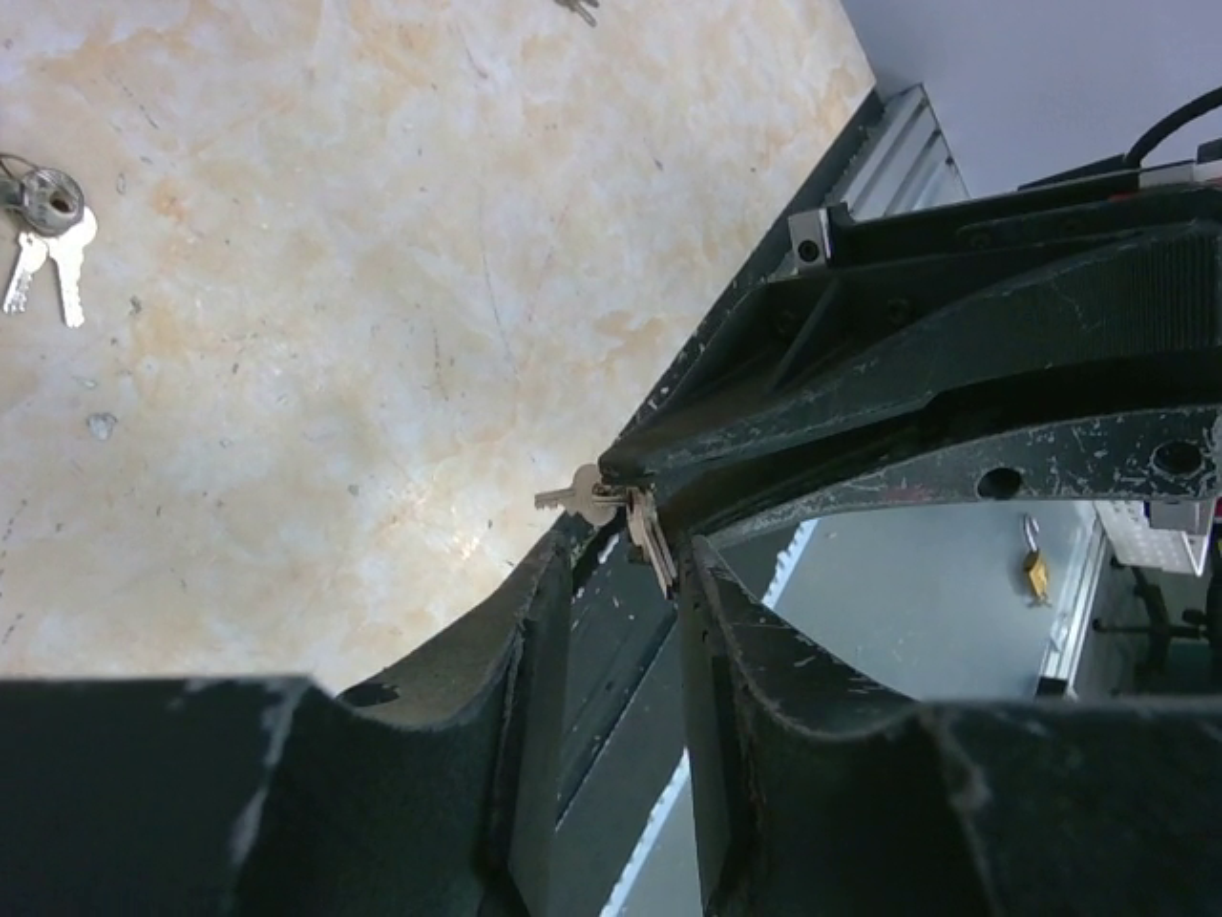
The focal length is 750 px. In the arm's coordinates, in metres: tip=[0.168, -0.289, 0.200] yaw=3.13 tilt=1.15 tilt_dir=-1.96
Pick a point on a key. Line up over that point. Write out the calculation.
Key: pixel (31, 249)
Where the gripper would land: (330, 562)
Offset right in the picture ≈ -0.105 m
Offset up in the picture ≈ 0.100 m
Picture right, in the arm's axes = (cos(yaw), sin(yaw)) = (cos(3.13), sin(3.13)) = (-1.000, 0.012)
Picture up, in the arm's axes = (-sin(yaw), cos(yaw)) = (-0.012, -1.000)
Move = offset right × picture right + offset up × picture up = -0.105 × (-1.000, 0.012) + 0.100 × (-0.012, -1.000) = (0.104, -0.101) m
Goal = tip + move = (0.168, -0.289) + (0.104, -0.101) = (0.272, -0.390) m
Length of the move = √(0.104² + (-0.101)²) = 0.145 m
Lined up already (within 0.02 m)? 0.145 ≥ 0.02, so no
